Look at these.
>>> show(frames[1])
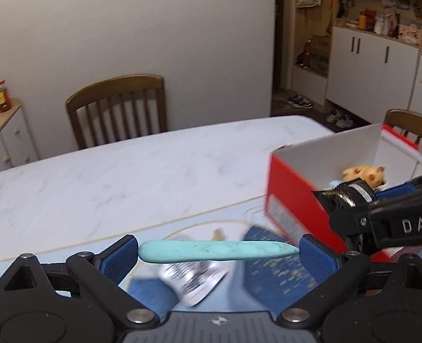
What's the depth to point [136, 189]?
0.462 metres
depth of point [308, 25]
2.588 metres
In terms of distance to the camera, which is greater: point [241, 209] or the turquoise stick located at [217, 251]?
Point [241, 209]
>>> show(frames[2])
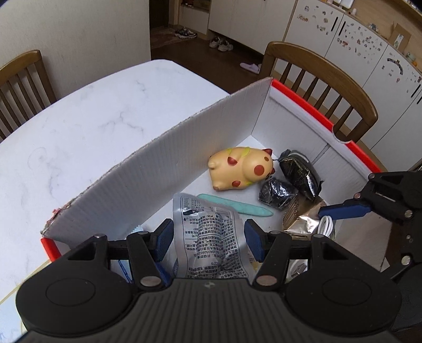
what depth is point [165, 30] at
2.146 metres
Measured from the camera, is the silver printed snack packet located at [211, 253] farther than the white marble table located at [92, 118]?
No
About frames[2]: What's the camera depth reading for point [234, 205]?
0.226 metres
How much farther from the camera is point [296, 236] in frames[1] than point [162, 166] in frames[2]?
0.161 metres
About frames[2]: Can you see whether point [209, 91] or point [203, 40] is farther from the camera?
Point [203, 40]
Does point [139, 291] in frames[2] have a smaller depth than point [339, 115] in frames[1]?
Yes
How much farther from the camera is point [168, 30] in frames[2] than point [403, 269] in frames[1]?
2.060 metres
